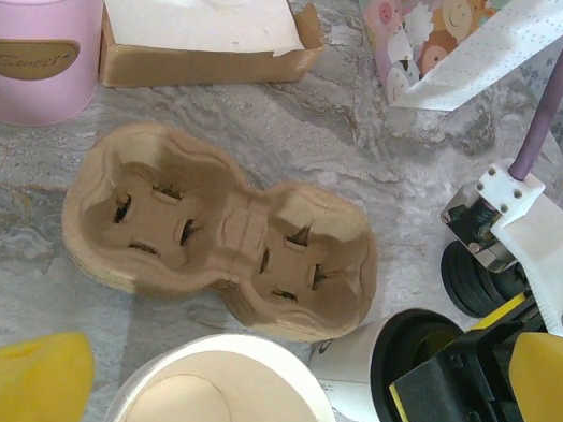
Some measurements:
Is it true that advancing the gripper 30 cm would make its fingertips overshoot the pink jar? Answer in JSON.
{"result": true}
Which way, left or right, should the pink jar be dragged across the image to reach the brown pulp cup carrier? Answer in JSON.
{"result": "right"}
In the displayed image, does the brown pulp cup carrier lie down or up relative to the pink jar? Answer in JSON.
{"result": "down"}
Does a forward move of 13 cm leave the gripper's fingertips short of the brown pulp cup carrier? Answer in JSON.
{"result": true}
